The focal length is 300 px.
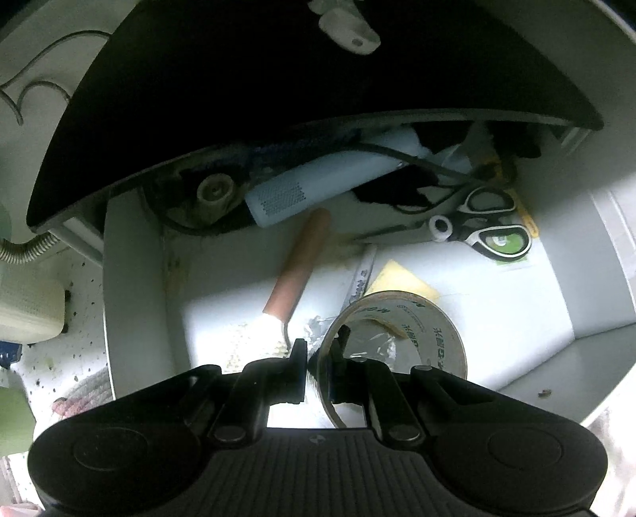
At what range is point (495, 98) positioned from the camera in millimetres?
148

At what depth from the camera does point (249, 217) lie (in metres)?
0.264

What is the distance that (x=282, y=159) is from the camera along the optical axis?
256 millimetres

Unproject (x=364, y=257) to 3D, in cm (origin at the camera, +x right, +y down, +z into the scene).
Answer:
(3.8, -1.5, 24.7)

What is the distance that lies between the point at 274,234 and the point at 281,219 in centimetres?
1.9

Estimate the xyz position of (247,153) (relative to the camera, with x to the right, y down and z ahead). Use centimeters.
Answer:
(-6.6, -11.2, 24.9)

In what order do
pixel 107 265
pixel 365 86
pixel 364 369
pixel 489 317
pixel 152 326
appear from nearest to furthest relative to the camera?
pixel 364 369
pixel 365 86
pixel 107 265
pixel 152 326
pixel 489 317

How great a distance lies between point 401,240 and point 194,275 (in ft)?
0.628

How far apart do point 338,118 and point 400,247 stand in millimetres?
150

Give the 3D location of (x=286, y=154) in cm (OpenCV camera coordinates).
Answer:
(-3.0, -11.1, 25.4)

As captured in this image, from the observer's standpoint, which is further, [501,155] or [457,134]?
[501,155]

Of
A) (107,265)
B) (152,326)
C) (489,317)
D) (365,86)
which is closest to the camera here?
(365,86)

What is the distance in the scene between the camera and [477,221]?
0.262 meters

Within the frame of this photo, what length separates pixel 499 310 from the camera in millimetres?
244

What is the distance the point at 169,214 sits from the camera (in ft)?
0.845

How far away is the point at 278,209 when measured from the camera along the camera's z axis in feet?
0.796

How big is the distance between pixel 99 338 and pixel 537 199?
1.006 meters

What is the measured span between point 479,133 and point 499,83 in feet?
0.209

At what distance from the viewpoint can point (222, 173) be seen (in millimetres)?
261

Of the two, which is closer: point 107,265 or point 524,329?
point 107,265

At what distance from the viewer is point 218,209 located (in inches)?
10.09

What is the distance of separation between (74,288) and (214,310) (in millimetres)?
830

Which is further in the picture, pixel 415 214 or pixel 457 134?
pixel 415 214
